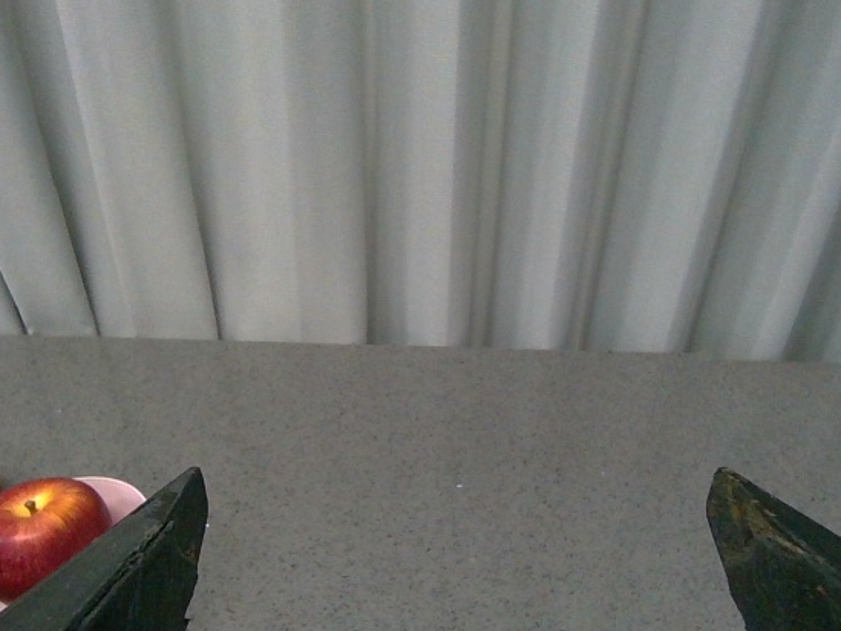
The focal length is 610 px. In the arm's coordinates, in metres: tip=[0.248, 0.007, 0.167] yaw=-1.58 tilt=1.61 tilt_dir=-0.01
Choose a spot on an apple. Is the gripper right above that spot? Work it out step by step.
Apple: at (39, 521)
Where the gripper would land: below the picture
Gap right in the picture ≈ -0.226 m
Gap up in the picture ≈ 0.192 m
Picture right, in the arm's axes = (cos(yaw), sin(yaw)) = (cos(-1.58), sin(-1.58)) = (-0.009, -1.000)
Picture up, in the arm's axes = (-sin(yaw), cos(yaw)) = (1.000, -0.009)
Move = gap right · picture right + gap up · picture up = -0.226 · (-0.009, -1.000) + 0.192 · (1.000, -0.009) = (0.194, 0.224) m
Target = tip + move = (0.248, 0.007) + (0.194, 0.224) = (0.442, 0.231) m
Length of the move = √(0.194² + 0.224²) = 0.296 m
Lined up (within 0.02 m)? 0.296 ≥ 0.02, so no
